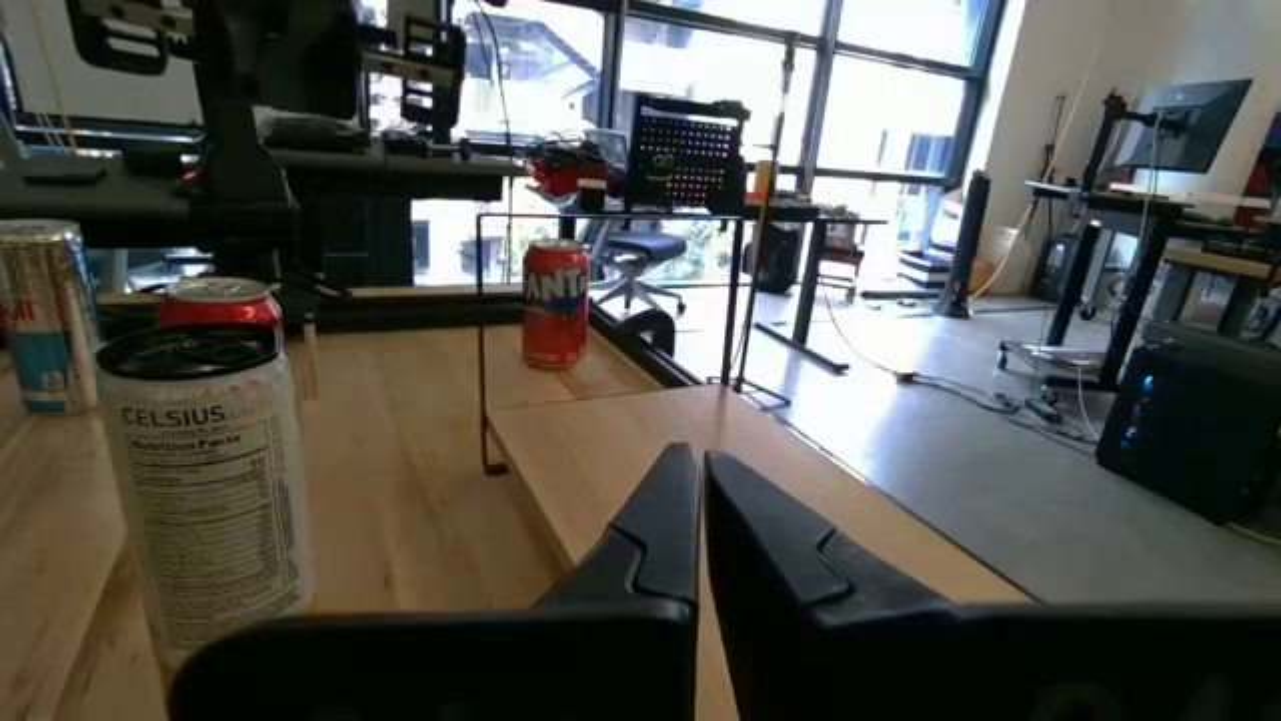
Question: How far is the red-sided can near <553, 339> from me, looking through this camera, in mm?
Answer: About 638 mm from the camera.

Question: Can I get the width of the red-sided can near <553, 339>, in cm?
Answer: 6.0 cm

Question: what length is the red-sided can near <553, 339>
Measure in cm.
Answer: Somewhere around 12.4 cm.

